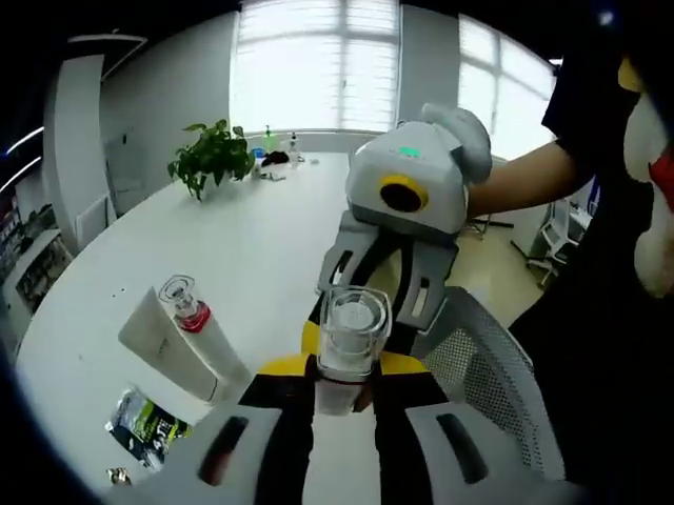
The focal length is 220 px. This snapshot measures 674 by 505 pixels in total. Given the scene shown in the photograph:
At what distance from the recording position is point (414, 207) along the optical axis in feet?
0.408

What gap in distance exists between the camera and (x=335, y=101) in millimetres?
1890

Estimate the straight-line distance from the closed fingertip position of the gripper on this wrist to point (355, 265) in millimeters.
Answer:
51

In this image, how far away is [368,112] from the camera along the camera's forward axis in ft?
6.425

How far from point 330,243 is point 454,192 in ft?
1.514

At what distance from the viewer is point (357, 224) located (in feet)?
0.534

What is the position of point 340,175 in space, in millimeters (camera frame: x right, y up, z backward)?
(-6, 401, -1120)

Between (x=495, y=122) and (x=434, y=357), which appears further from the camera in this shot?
(x=495, y=122)

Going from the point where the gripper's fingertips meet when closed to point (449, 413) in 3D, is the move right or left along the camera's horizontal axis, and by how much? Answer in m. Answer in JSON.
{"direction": "right", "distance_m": 0.037}

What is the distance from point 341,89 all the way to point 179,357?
7.899 feet

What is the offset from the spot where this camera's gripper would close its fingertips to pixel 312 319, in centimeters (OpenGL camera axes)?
(-1.7, 0.5, -2.0)

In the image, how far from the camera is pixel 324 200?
806 millimetres

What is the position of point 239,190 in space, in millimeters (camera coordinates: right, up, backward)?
(-460, 273, -902)

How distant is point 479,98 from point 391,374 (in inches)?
114.45

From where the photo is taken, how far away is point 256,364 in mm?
280

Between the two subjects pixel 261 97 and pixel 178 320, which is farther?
pixel 261 97

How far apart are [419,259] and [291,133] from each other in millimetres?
2323

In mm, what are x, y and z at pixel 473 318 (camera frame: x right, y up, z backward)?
(134, -68, -191)

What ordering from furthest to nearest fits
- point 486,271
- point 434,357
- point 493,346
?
point 486,271 → point 434,357 → point 493,346

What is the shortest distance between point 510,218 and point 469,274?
171.4 cm

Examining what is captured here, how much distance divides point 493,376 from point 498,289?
1.856 m

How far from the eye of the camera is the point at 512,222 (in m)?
2.568

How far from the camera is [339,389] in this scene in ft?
0.328

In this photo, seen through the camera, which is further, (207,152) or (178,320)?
(207,152)

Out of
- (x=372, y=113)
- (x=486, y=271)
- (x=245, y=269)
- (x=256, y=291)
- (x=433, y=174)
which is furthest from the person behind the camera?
(x=372, y=113)

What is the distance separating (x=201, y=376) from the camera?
0.190m

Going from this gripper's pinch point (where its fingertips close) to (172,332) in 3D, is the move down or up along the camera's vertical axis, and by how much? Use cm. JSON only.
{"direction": "down", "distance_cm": 2.8}
